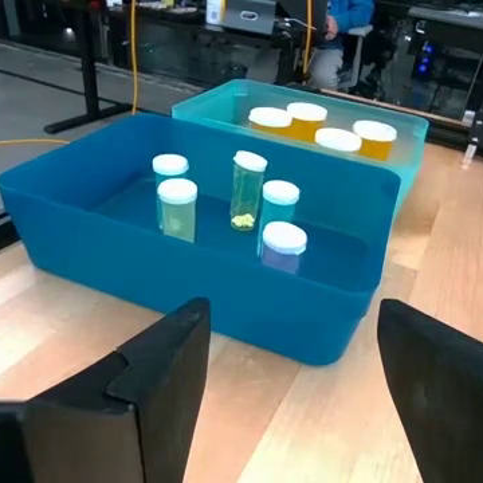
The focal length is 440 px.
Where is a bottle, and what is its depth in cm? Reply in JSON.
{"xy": [250, 165], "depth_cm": 35.1}
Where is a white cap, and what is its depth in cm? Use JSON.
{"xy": [283, 236], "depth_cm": 26.6}
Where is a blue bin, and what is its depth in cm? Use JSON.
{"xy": [78, 195], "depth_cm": 35.9}
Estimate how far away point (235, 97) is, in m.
0.546
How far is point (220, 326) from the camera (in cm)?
27.8
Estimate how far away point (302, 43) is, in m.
1.873
